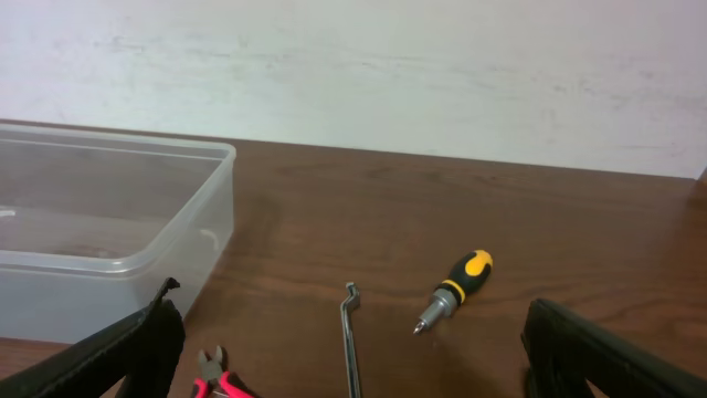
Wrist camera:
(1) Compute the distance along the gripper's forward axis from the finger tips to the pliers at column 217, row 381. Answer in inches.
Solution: about 3.9 inches
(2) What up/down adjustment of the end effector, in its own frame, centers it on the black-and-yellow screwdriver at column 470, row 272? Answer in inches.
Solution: 5.1 inches down
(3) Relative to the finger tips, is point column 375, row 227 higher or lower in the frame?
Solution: higher
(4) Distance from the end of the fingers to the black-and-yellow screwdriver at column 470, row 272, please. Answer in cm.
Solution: about 26.3 centimetres
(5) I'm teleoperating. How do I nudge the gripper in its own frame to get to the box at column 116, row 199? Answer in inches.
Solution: 9.4 inches left, then 3.2 inches down, then 10.0 inches forward
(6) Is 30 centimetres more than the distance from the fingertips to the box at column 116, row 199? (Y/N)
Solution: N
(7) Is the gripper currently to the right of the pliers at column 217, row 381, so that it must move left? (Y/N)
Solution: Y
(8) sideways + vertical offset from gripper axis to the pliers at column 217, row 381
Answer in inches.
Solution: 3.6 inches left, then 5.8 inches down
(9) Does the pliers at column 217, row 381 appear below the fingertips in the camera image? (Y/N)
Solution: Y
